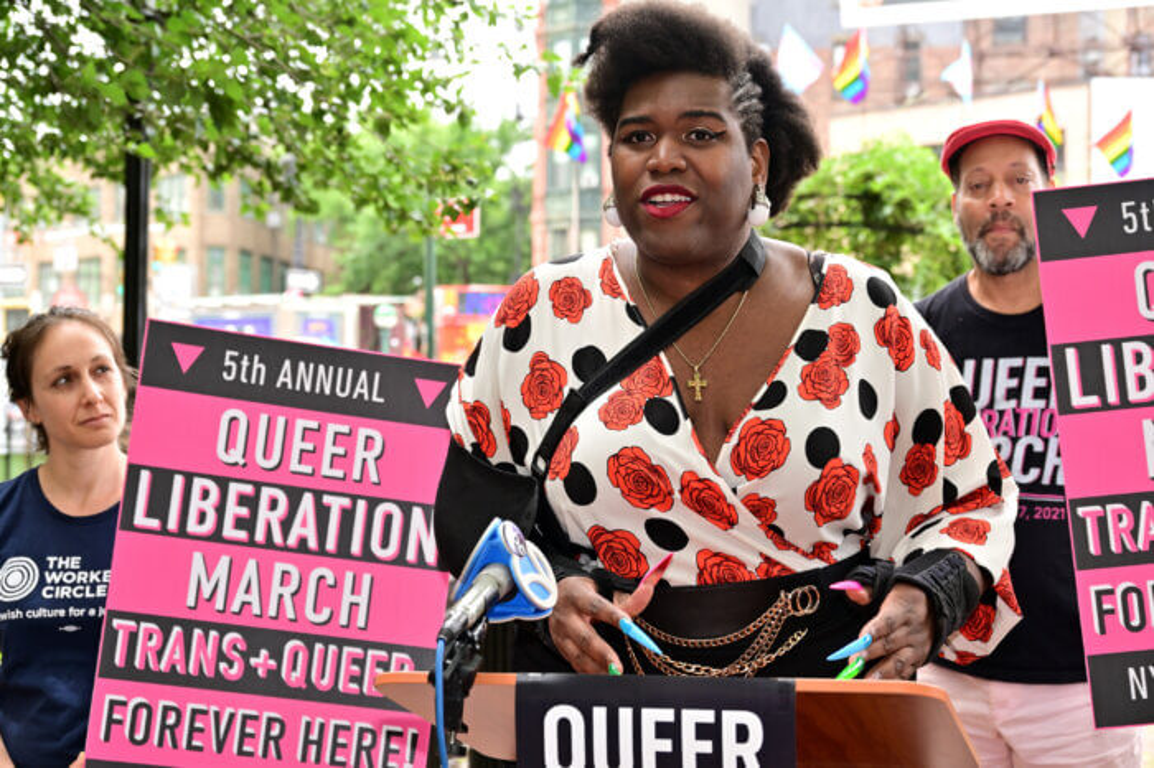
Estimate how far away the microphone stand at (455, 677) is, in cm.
161.2
